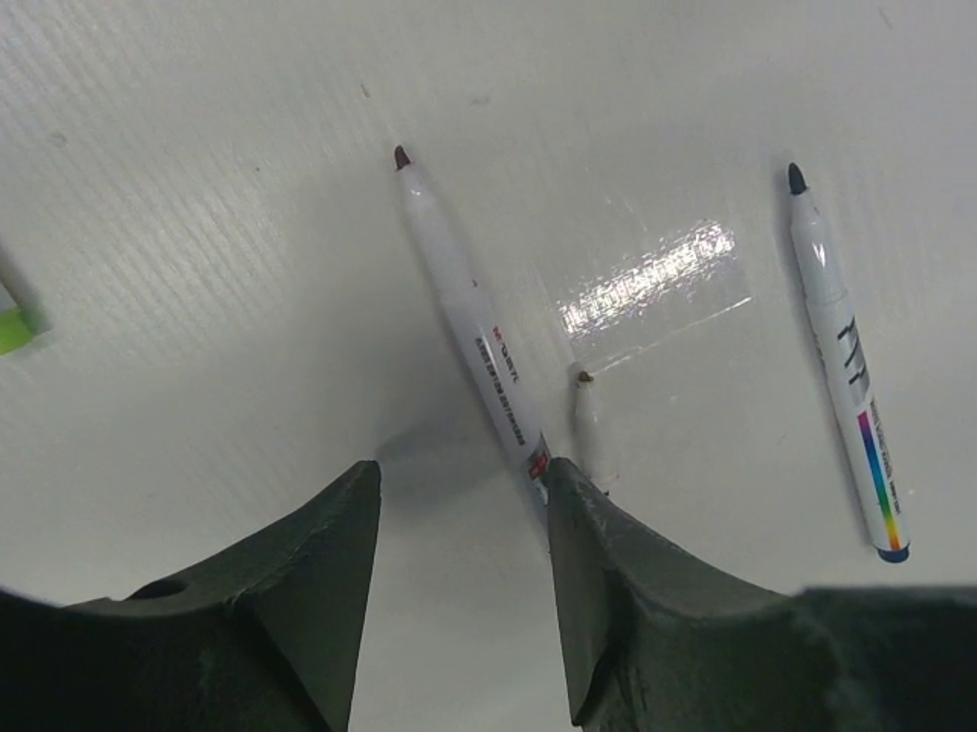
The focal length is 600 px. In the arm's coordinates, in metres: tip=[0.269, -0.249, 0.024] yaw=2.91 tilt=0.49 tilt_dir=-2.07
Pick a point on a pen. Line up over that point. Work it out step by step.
Pen: pixel (829, 305)
Spot straight below the gripper: (460, 454)
Error right in the picture ≈ 0.095 m
Error up in the picture ≈ 0.039 m
Picture right, in the arm's axes = (cos(yaw), sin(yaw)) = (cos(2.91), sin(2.91)) = (-0.973, 0.230)
Picture up, in the arm's axes = (-sin(yaw), cos(yaw)) = (-0.230, -0.973)
Move = error right × picture right + error up × picture up = 0.095 × (-0.973, 0.230) + 0.039 × (-0.230, -0.973) = (-0.101, -0.016) m
Goal = tip + move = (0.269, -0.249) + (-0.101, -0.016) = (0.168, -0.265) m
Distance to move = √((-0.101)² + (-0.016)²) = 0.102 m
Lined up before moving (within 0.02 m)? 0.102 ≥ 0.02, so no
